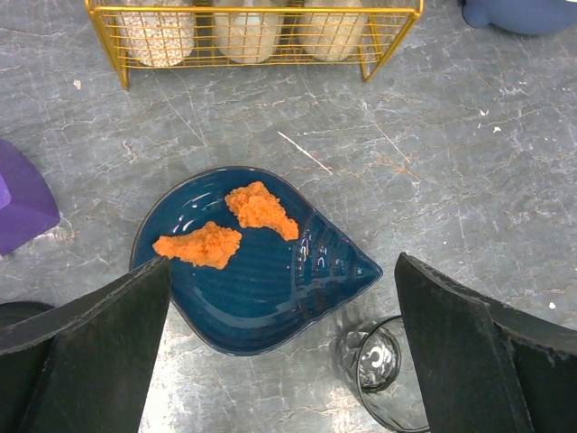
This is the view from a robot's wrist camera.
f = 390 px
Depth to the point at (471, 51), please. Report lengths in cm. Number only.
46.3
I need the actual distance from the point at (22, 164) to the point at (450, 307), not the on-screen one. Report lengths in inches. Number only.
14.3
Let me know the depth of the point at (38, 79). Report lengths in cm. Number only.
36.9
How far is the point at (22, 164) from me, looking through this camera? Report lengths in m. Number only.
0.332
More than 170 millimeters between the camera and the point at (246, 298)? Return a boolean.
true
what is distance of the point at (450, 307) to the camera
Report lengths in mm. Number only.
100
